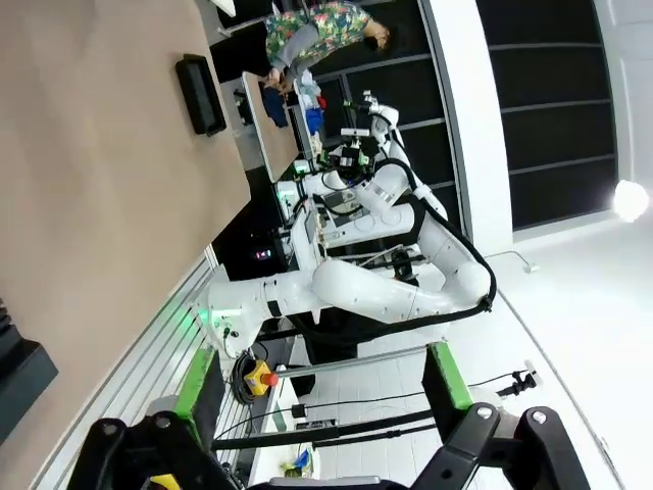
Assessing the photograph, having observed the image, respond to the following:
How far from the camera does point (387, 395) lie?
3.117m

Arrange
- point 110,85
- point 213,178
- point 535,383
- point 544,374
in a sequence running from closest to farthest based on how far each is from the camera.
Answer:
point 110,85 < point 535,383 < point 213,178 < point 544,374

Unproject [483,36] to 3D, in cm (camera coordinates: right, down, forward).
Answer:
(200.0, -272.3, 385.4)

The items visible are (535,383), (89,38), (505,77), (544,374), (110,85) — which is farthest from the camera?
(505,77)

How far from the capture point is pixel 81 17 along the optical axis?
1.152 ft

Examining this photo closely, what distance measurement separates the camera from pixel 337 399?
10.489ft

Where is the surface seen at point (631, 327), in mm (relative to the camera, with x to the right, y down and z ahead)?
(3033, 760, 2716)

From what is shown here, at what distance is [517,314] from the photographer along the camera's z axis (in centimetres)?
344.1

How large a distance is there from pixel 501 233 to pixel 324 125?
2.843 m

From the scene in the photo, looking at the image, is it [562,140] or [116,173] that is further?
[562,140]

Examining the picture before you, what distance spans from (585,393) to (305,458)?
8.296ft

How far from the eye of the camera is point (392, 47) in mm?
2107

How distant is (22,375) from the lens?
0.191m

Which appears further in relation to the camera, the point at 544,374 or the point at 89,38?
the point at 544,374

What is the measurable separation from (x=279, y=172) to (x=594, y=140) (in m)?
5.235

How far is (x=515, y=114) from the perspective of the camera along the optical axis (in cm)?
439.5

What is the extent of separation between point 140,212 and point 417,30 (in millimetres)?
4778

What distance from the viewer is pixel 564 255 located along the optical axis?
166.95 inches

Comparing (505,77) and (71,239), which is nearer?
(71,239)

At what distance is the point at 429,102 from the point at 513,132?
128.6 cm

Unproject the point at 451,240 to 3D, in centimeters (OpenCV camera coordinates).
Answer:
(33.0, -2.7, 93.4)

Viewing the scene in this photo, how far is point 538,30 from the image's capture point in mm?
3922

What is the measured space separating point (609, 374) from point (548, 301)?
1.261 m
